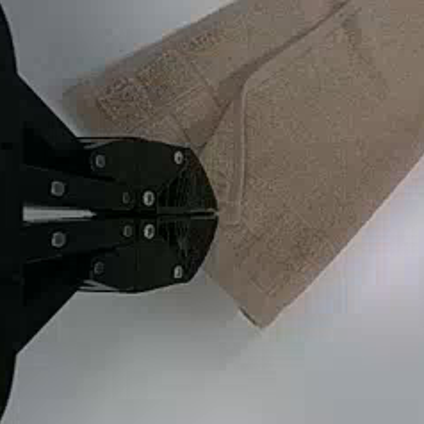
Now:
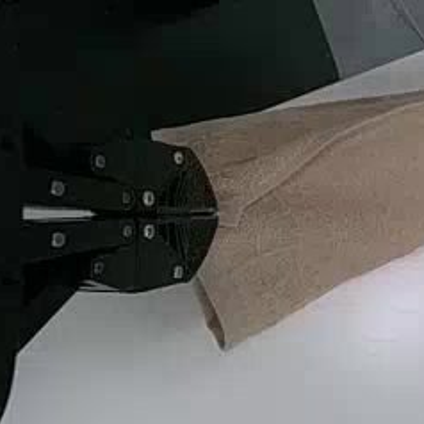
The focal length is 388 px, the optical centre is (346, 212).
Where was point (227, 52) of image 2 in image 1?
out of view
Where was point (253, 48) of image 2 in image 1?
out of view
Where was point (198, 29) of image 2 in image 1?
out of view
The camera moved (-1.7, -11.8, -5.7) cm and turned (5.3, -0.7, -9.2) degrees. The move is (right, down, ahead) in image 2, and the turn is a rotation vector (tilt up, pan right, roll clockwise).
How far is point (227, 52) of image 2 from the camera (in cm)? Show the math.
Same point in image 1: out of view, so can't triangulate
Depth by eye ≈ 73.5 cm
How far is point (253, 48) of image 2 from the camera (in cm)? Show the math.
Same point in image 1: out of view, so can't triangulate
Depth by eye ≈ 76.6 cm
